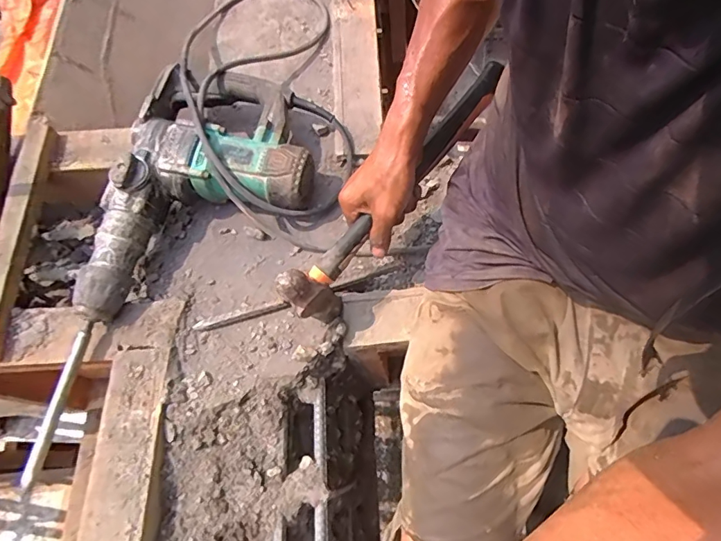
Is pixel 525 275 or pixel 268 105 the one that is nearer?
pixel 525 275

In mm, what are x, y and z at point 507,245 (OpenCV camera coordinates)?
(139, -24, 417)

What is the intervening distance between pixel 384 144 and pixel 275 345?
271 millimetres

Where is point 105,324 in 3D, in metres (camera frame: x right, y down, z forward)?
(-0.300, 0.064, 0.579)

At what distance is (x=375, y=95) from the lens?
67.9cm

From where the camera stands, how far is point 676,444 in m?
0.240

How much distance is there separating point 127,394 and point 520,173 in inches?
19.01

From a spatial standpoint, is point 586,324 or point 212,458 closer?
point 586,324

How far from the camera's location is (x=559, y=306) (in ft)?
1.355

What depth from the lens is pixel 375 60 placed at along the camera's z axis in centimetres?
70.7

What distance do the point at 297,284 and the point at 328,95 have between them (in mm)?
367

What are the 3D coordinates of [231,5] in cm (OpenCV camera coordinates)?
(-21.1, -44.1, 79.0)

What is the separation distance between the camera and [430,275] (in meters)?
0.475

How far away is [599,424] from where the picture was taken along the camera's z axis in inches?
15.16

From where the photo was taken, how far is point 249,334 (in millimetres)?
578

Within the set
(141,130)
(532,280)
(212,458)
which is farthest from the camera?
(141,130)

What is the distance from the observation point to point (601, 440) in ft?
1.297

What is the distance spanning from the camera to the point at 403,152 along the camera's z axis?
0.456m

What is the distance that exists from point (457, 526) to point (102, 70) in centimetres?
95.2

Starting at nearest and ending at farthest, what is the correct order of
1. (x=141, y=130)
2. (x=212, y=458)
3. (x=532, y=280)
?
(x=532, y=280) < (x=212, y=458) < (x=141, y=130)

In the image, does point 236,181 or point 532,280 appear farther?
point 236,181

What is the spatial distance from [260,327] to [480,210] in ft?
0.991

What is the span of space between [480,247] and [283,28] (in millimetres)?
557
